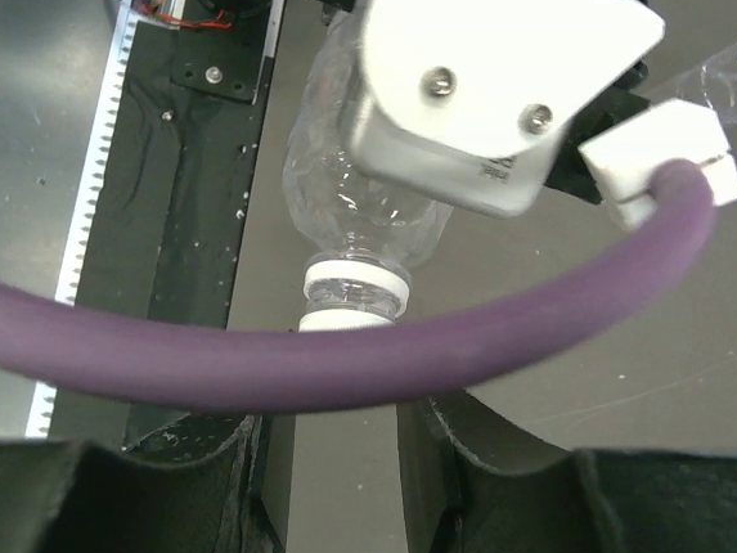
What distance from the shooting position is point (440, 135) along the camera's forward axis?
0.298 feet

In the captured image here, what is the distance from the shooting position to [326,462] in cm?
6.3

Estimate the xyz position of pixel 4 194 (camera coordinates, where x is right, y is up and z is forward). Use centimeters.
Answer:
(-27.5, 6.2, 37.3)

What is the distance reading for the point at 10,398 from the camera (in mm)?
364

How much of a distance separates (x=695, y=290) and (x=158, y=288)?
21.97 inches

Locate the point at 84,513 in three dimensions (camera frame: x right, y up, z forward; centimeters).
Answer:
(-1.8, -1.5, 3.1)

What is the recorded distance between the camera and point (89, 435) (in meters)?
0.376

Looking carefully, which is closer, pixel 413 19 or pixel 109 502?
pixel 109 502

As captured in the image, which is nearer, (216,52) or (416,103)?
(416,103)

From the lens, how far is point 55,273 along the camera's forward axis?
0.379m

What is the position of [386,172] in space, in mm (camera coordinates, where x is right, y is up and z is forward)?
(3, 20, 96)

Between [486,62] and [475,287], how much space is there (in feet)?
1.344

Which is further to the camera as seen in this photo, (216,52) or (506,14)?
(216,52)

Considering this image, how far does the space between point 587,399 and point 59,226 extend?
50.4 cm

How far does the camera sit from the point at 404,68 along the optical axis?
0.085 metres

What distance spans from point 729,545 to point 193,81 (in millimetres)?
457

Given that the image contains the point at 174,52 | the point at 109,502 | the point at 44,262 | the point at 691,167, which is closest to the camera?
the point at 109,502

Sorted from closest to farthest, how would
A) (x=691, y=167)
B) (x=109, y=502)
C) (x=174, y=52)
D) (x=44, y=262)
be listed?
(x=109, y=502)
(x=691, y=167)
(x=44, y=262)
(x=174, y=52)

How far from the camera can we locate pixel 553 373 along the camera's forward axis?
50.2 centimetres

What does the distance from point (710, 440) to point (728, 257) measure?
0.208 meters

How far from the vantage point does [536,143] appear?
9.3 centimetres

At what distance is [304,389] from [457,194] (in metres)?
0.060

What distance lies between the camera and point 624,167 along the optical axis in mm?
87
